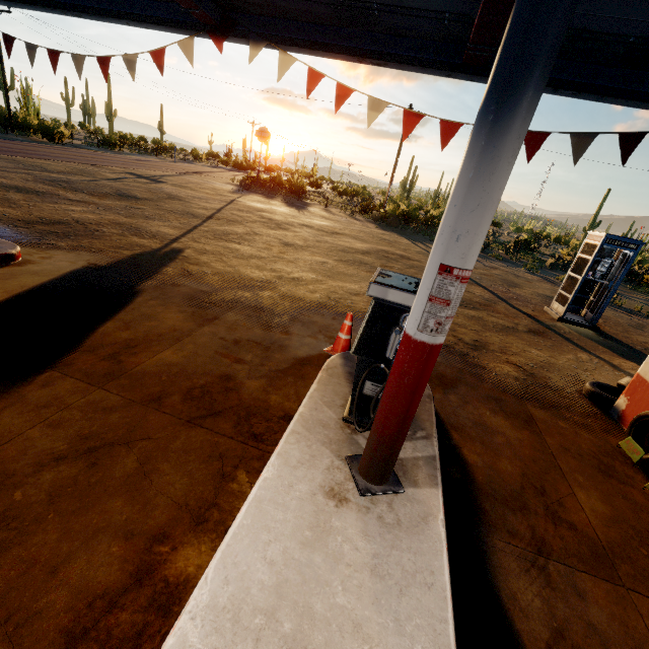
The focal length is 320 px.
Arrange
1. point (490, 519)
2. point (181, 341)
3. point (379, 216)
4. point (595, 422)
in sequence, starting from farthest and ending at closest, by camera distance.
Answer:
point (379, 216) → point (595, 422) → point (181, 341) → point (490, 519)

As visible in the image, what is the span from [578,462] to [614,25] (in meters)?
4.62

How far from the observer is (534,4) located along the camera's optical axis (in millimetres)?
1506

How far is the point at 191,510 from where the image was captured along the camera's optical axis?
2420mm

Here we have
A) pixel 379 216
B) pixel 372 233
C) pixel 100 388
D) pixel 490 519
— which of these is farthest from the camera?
pixel 379 216

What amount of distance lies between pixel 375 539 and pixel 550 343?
7729 millimetres

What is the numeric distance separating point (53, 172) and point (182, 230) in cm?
800

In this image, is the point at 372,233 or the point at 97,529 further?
the point at 372,233

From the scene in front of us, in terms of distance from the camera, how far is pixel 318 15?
13.7 ft

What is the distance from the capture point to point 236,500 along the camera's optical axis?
2566 millimetres

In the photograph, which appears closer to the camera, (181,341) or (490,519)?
(490,519)

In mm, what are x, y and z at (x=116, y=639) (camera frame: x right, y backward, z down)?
(-1121, -1746, 1694)

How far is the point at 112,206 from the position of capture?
1110cm

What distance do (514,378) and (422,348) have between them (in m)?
4.45

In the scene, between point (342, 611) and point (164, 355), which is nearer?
point (342, 611)

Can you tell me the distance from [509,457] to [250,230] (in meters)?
11.2

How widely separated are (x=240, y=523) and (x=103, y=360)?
2.82m

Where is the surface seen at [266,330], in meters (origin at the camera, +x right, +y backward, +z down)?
(-0.98, -5.46, 0.09)

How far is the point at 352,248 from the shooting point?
44.1 ft

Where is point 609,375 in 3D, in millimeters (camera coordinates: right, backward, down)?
(5945, -6758, 1066)

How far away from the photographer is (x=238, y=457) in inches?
116

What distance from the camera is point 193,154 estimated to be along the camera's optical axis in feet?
160

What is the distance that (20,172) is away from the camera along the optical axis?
11945mm
